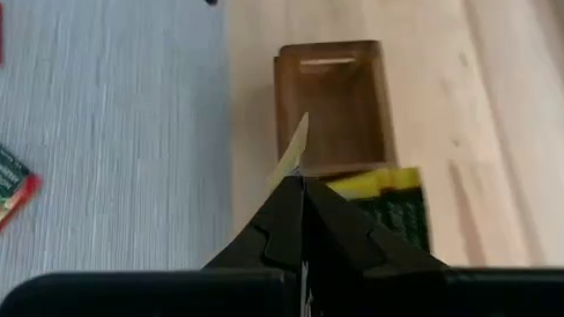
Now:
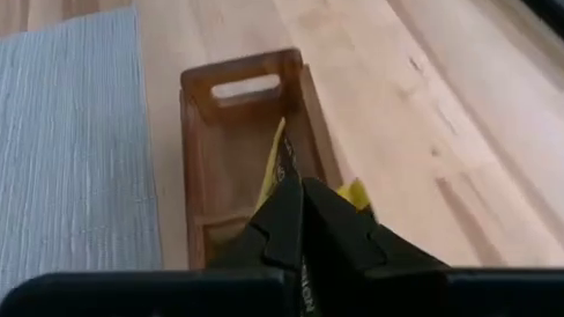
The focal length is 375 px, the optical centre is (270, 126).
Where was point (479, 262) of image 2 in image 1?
[461, 230]
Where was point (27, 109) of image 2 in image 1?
[122, 22]
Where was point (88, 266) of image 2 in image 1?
[176, 171]
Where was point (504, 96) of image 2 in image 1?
[527, 108]
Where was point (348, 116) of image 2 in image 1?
[397, 95]
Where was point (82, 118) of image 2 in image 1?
[172, 43]
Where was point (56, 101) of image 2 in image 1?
[148, 20]
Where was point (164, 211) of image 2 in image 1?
[237, 141]
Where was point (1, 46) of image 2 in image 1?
out of view
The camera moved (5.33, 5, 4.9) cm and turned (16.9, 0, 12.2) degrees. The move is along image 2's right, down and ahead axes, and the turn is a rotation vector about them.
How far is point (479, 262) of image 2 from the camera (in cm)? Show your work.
Same point in image 1: (461, 230)
Lens distortion: small
With the camera's turn undone = (461, 230) rotated by (-16.9, 0, -12.2) degrees = (516, 311)
Shift in y = 311 - 262 = 49 px
Pixels from centre = 311 - 126 = 185 px
Depth = (focal length * move down - pixels from centre * move ahead) / shift = (375 * 5 - 185 * 4.9) / 49 = (1875 - 906.5) / 49 = 968.5 / 49 = 19.8 cm
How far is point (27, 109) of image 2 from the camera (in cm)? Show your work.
Same point in image 1: (122, 22)
Lens distortion: small
With the camera's turn undone = (122, 22) rotated by (-16.9, 0, -12.2) degrees = (119, 167)
Shift in x = 119 - 27 = 92 px
Pixels from centre = 119 - 270 = -151 px
Depth = (focal length * move right - pixels from centre * move ahead) / shift = (375 * 5.33 - (-151) * 4.9) / 92 = (1998.75 - (-739.9)) / 92 = 2738.65 / 92 = 29.8 cm
